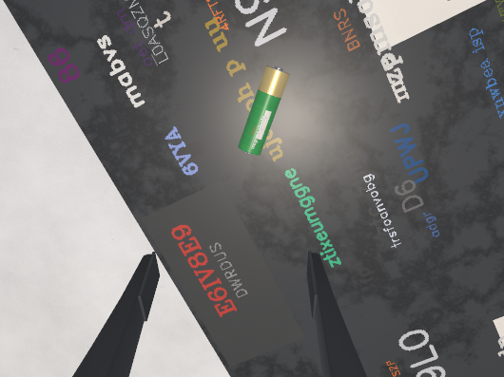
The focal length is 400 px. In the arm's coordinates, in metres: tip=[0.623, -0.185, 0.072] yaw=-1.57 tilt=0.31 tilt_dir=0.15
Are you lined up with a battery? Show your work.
Battery: pixel (263, 110)
Where the gripper would land: (258, 161)
Gap right in the picture ≈ 0.005 m
Gap up in the picture ≈ 0.033 m
Picture right, in the arm's axes = (cos(yaw), sin(yaw)) = (cos(-1.57), sin(-1.57)) = (0.001, -1.000)
Picture up, in the arm's axes = (-sin(yaw), cos(yaw)) = (1.000, 0.001)
Move = gap right × picture right + gap up × picture up = 0.005 × (0.001, -1.000) + 0.033 × (1.000, 0.001) = (0.033, -0.005) m
Target = tip + move = (0.623, -0.185) + (0.033, -0.005) = (0.656, -0.190) m
Distance to move = √(0.033² + (-0.005)²) = 0.033 m
Lined up (within 0.02 m)? 0.033 ≥ 0.02, so no
